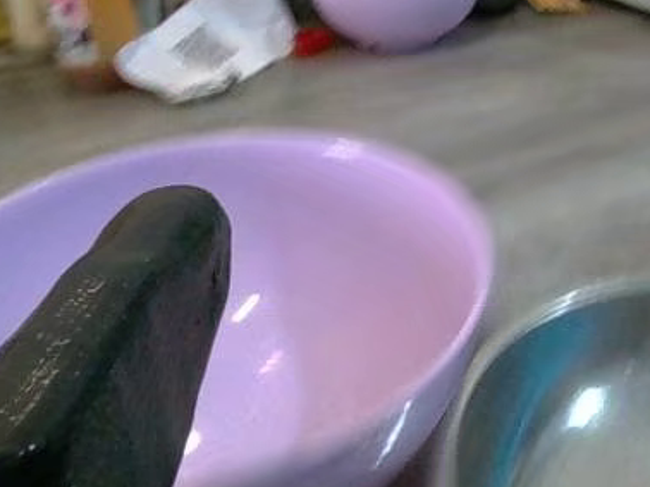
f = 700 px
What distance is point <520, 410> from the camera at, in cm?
18.3
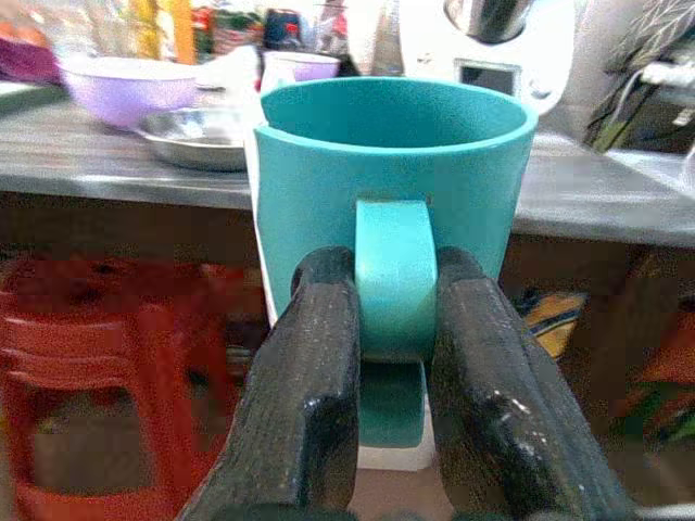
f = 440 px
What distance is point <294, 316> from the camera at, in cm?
7.0
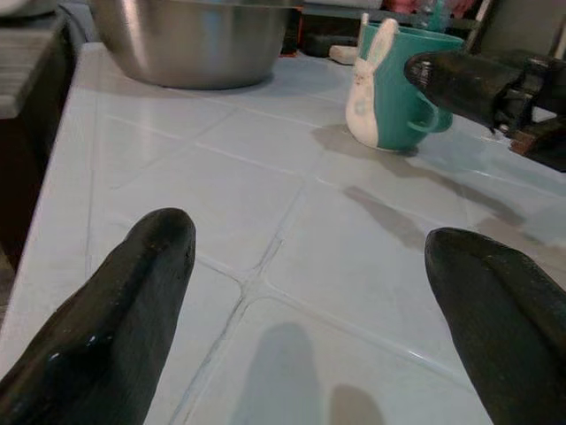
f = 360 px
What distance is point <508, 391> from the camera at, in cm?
6.8
